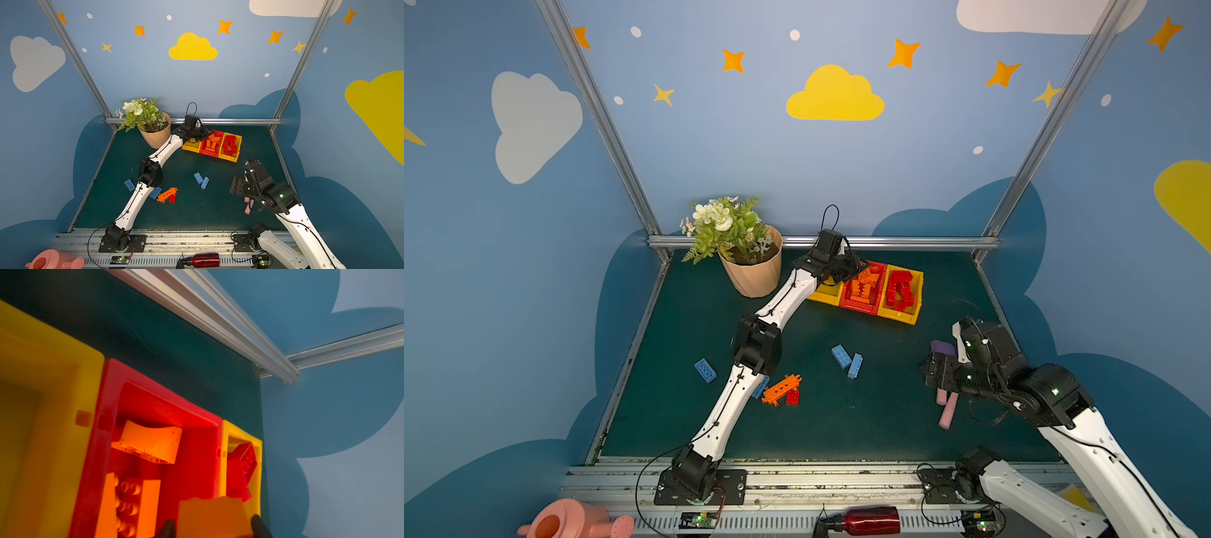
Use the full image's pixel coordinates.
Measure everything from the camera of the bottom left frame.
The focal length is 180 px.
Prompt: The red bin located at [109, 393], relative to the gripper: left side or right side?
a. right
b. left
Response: b. left

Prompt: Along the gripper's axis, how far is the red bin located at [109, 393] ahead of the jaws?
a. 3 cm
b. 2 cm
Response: a. 3 cm

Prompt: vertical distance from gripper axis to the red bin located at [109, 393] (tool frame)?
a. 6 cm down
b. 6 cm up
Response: b. 6 cm up

